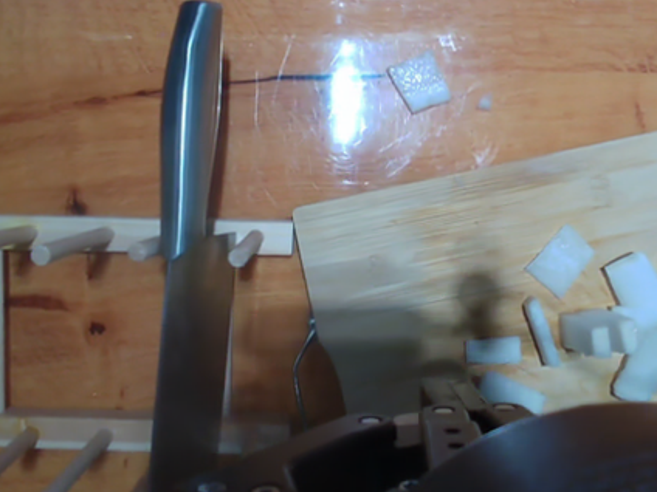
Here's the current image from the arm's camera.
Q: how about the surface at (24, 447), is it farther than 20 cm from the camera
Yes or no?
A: Yes
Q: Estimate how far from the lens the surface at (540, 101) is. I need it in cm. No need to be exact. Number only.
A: 41
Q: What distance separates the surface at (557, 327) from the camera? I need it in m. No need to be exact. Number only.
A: 0.40
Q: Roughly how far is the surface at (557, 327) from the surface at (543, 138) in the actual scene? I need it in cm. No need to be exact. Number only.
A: 11
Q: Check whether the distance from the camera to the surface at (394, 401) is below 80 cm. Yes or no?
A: Yes
